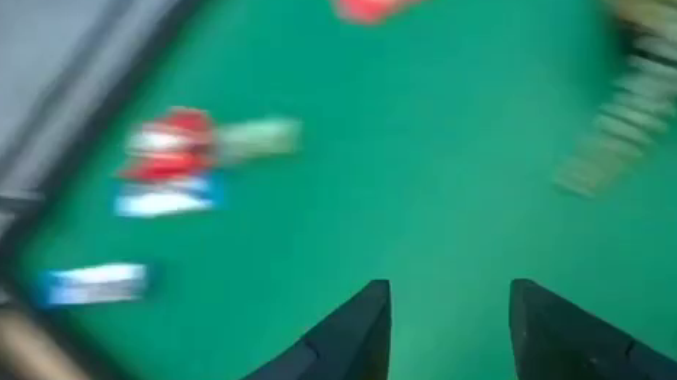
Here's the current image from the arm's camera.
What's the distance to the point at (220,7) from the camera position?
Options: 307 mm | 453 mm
453 mm

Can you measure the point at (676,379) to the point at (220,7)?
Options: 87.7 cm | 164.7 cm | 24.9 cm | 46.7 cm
46.7 cm

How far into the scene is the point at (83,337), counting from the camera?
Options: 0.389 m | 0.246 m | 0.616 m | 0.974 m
0.389 m

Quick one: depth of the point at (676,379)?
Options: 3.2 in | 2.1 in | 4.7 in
2.1 in

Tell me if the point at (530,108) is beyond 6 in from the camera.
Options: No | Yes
Yes

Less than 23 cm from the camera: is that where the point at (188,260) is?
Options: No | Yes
No

